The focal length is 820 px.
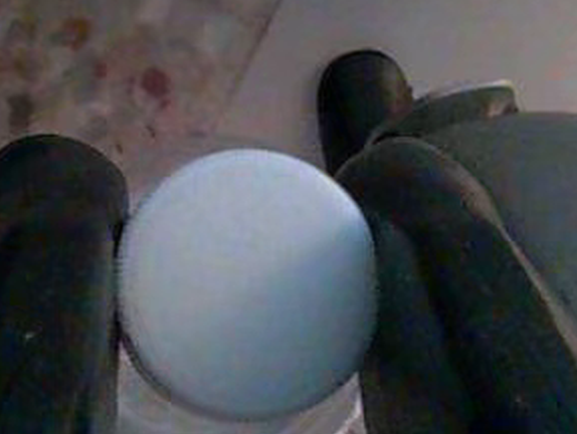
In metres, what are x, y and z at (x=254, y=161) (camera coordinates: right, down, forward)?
(-0.004, -0.006, 0.086)

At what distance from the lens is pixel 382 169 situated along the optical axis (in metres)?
0.09

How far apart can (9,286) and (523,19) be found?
1.900 ft

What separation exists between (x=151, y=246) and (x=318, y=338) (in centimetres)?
1.9

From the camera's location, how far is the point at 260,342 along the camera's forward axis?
0.08 metres

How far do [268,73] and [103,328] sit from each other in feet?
1.79

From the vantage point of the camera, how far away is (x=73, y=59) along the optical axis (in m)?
0.60

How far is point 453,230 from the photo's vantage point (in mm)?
79

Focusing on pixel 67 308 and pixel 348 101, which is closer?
pixel 67 308

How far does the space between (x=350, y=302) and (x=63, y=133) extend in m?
0.56

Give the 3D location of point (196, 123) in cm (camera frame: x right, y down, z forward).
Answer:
(-6.9, -7.0, 60.7)

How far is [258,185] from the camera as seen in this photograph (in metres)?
0.09

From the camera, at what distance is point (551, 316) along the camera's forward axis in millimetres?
70

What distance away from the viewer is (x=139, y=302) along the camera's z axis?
0.08 meters

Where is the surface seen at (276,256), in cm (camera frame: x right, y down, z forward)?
(-0.1, 0.4, 8.3)

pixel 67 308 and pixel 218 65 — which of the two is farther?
pixel 218 65

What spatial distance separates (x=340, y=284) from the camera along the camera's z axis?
0.08 metres

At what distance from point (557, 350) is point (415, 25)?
555 mm

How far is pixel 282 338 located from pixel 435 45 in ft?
1.78

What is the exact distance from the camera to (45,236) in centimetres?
7.4
